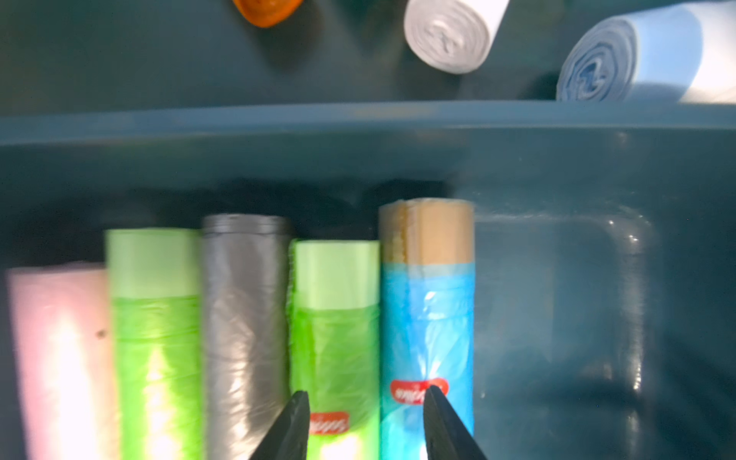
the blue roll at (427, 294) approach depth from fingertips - 23 millimetres
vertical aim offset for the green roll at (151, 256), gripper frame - up by 36 millimetres
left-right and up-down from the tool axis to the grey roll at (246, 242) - left by 48 millimetres / up by 42 millimetres
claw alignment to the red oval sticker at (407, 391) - right by 18 millimetres / down by 11 millimetres
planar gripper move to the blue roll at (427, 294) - right by 26 millimetres / up by 24 millimetres
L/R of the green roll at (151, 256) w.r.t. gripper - left
